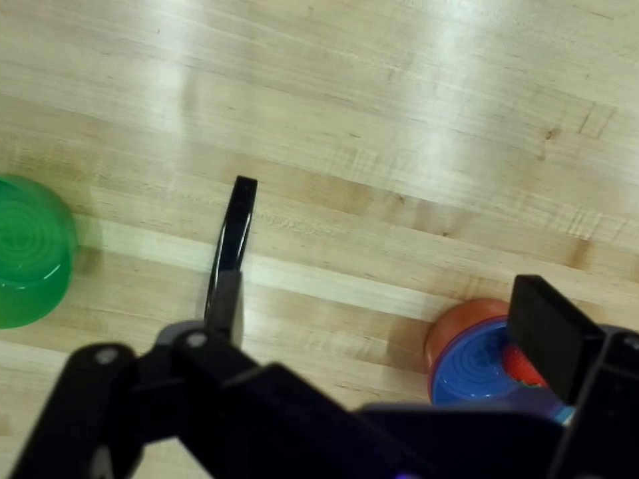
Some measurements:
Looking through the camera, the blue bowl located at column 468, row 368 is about 17.1 in away.
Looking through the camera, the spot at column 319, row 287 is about 16.3 in away.
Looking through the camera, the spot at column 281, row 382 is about 3.6 in away.
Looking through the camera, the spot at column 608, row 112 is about 15.1 in away.
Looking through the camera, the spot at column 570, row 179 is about 15.8 in away.
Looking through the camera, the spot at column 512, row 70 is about 14.4 in away.
